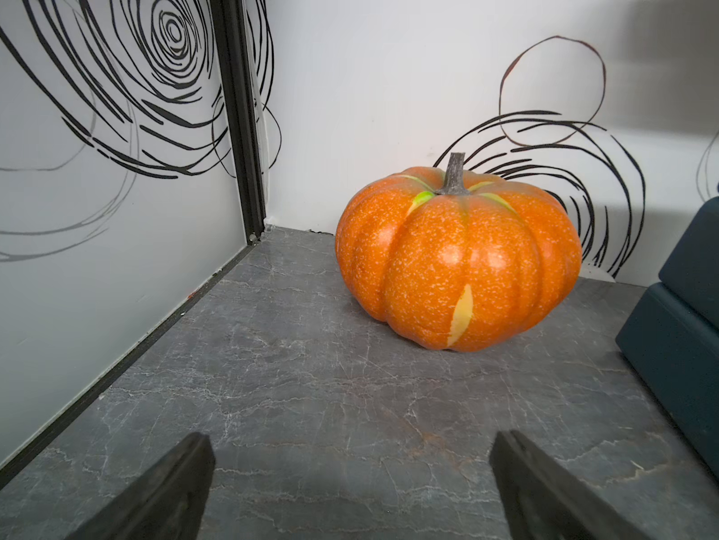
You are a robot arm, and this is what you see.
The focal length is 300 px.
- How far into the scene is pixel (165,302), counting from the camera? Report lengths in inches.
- 14.6 inches
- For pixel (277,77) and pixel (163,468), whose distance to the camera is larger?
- pixel (277,77)
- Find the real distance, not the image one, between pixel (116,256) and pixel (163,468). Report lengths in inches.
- 12.3 inches
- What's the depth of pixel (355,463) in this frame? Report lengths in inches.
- 8.3 inches
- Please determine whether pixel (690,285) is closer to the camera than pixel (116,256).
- yes
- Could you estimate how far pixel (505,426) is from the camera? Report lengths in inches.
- 9.5 inches
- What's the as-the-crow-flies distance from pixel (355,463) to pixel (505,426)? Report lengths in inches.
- 4.9 inches
